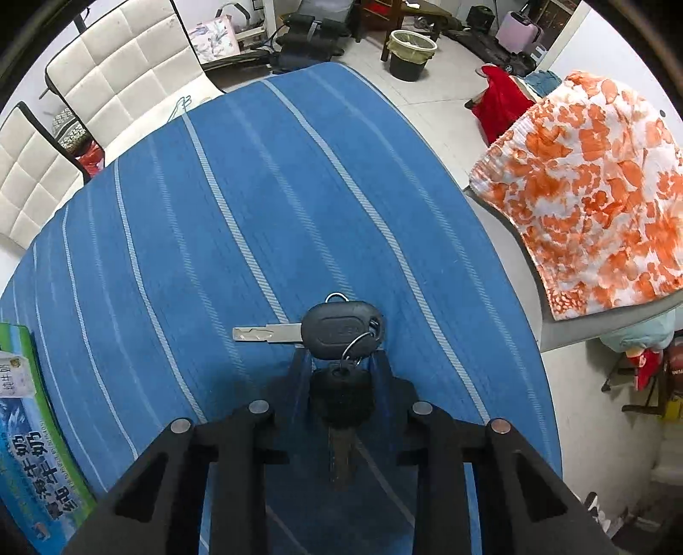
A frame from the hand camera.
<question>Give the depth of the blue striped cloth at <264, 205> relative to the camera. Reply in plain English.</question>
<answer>The blue striped cloth at <264, 205> appears at a camera distance of 0.132 m.</answer>
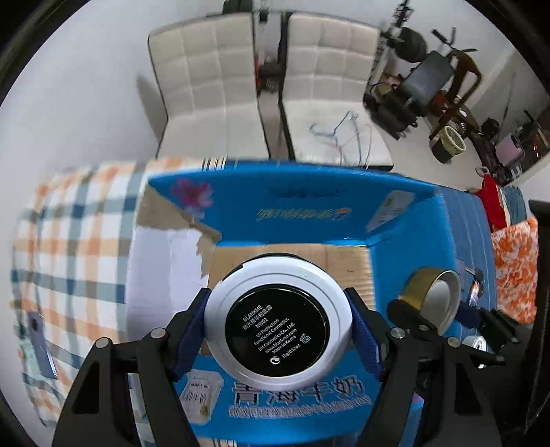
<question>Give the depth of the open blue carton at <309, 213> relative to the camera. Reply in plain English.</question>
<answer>The open blue carton at <309, 213> appears at a camera distance of 0.236 m.</answer>
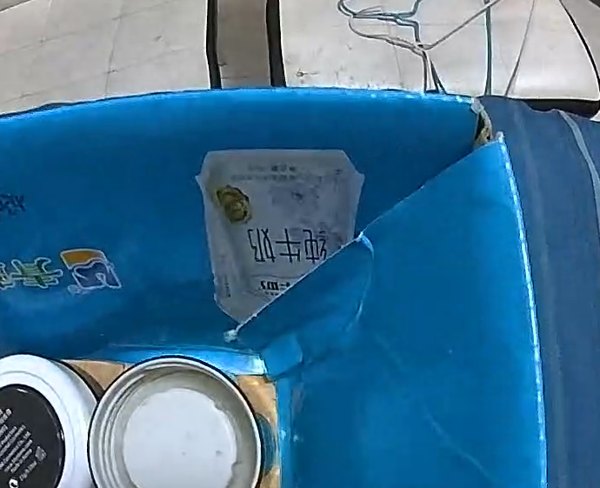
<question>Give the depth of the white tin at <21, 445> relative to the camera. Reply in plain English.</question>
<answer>The white tin at <21, 445> appears at a camera distance of 0.175 m.</answer>
